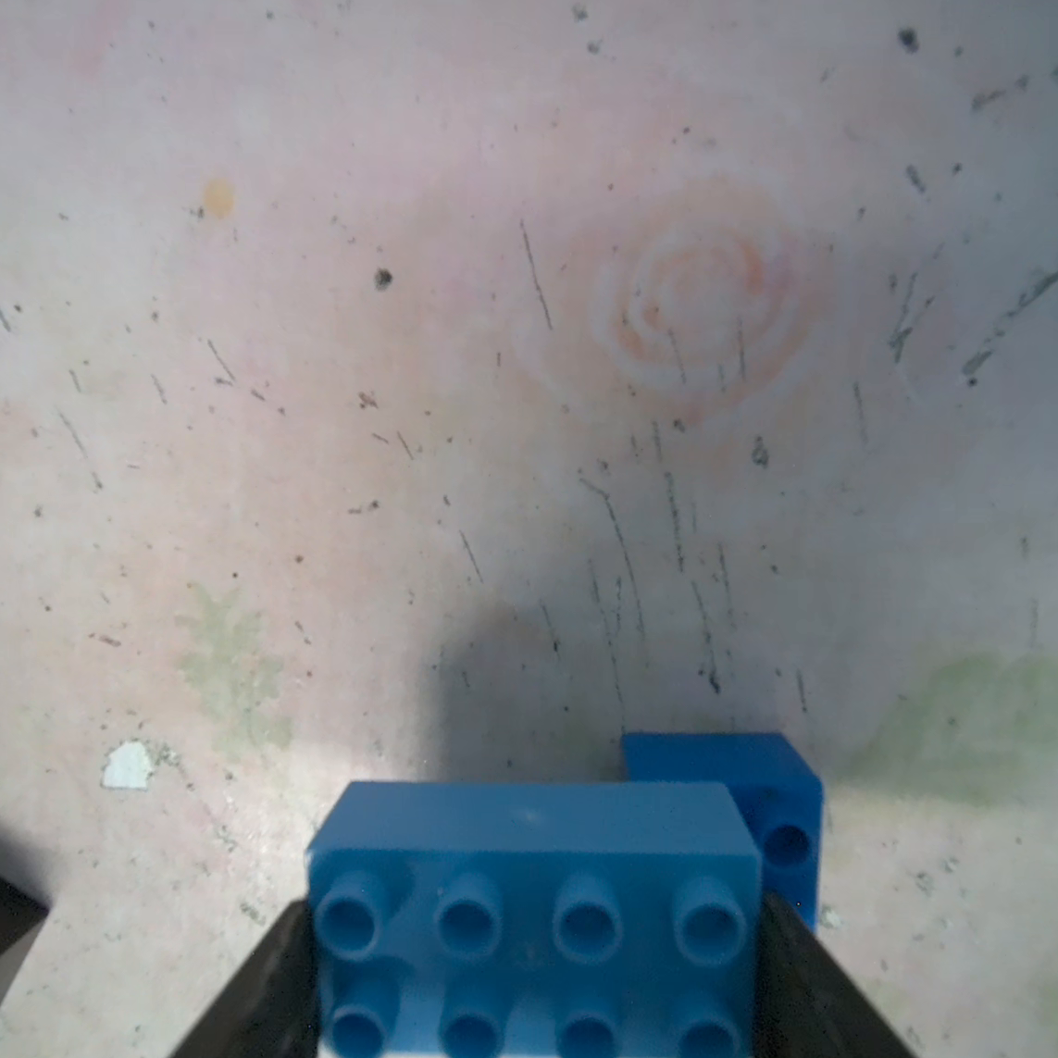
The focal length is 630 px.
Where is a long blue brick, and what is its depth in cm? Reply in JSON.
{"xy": [539, 921], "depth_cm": 7.9}
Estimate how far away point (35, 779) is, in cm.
13.6
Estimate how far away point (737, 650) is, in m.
0.12
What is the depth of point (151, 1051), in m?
0.14
